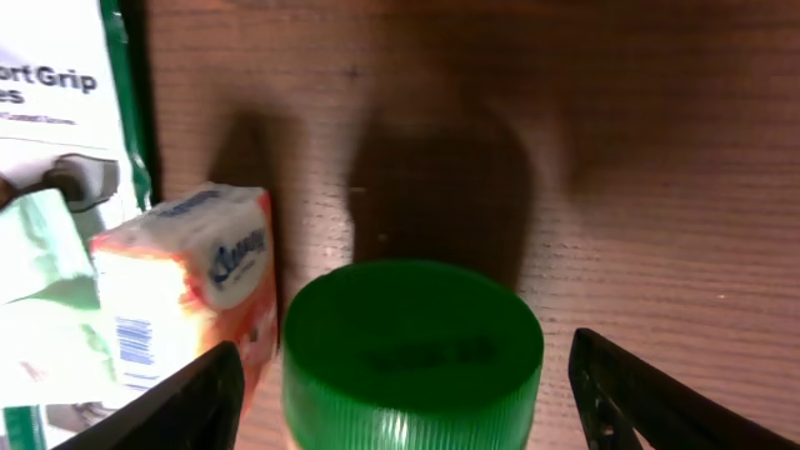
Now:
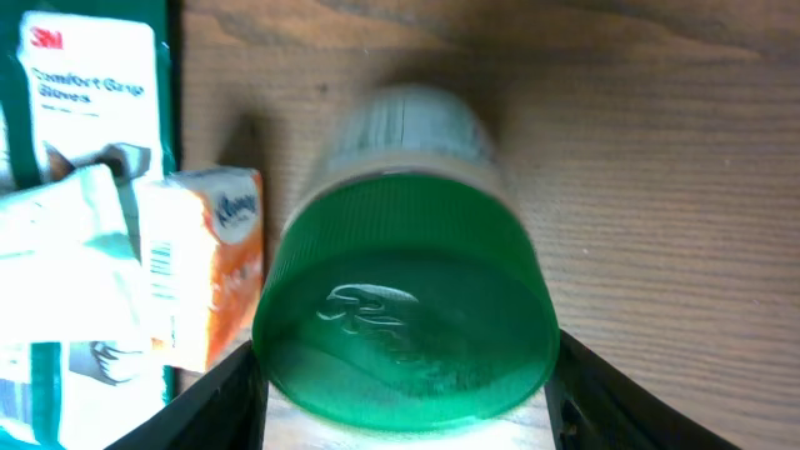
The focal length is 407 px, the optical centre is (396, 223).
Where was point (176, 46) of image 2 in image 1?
[136, 13]
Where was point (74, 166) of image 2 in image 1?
[16, 189]
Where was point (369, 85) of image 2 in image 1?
[420, 68]
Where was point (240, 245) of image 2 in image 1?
[246, 301]
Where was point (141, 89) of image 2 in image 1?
[92, 81]
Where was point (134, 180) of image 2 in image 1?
[98, 208]
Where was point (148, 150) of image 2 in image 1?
[112, 163]
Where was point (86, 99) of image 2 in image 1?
[17, 97]
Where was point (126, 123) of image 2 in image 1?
[77, 128]
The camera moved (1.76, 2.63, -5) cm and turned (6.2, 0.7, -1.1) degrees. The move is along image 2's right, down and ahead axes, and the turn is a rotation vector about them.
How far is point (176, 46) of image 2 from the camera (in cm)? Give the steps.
Same point in image 1: (136, 13)
Lens distortion: small
Without the rotation = (136, 13) rotated by (-6.2, -0.7, 1.1) degrees = (145, 60)
Parallax in x = 145 - 176 = -31 px
Pixels from centre = 145 - 396 = -251 px
Depth = (focal length * move right - pixels from centre * move ahead) / parallax = (407 * 1.76 - (-251) * (-5)) / (-31) = (716.32 - 1255) / (-31) = -538.68 / (-31) = 17.4 cm
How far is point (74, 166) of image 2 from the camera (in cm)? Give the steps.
Same point in image 1: (16, 189)
Lens distortion: small
Without the rotation = (16, 189) rotated by (-6.2, -0.7, 1.1) degrees = (9, 226)
Parallax in x = 9 - 74 = -65 px
Pixels from centre = 9 - 396 = -387 px
Depth = (focal length * move right - pixels from centre * move ahead) / parallax = (407 * 1.76 - (-387) * (-5)) / (-65) = (716.32 - 1935) / (-65) = -1218.68 / (-65) = 18.7 cm
